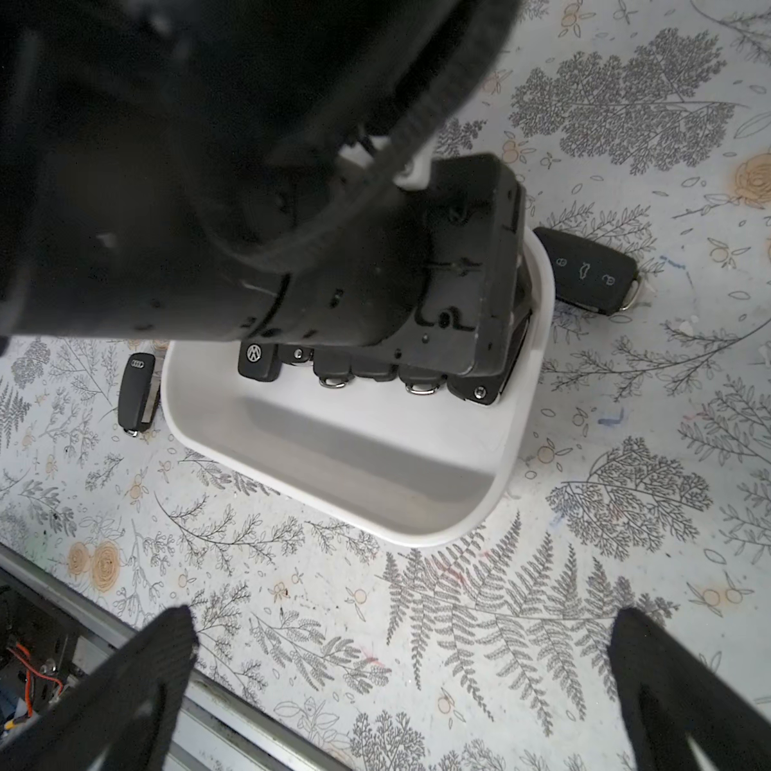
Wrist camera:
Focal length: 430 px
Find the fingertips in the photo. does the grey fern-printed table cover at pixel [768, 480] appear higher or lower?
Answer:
higher
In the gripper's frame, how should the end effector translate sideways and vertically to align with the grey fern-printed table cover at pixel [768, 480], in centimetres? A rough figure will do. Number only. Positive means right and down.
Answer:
(+17, +4)
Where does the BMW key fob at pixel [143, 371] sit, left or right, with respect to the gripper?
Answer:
left
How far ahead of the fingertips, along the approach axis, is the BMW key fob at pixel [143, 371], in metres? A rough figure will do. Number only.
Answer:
0.28
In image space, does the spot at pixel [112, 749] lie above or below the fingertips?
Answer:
below
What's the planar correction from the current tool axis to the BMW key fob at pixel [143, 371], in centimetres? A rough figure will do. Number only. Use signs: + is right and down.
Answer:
(-23, +7)
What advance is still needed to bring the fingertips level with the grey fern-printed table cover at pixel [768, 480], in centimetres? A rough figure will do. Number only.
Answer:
10
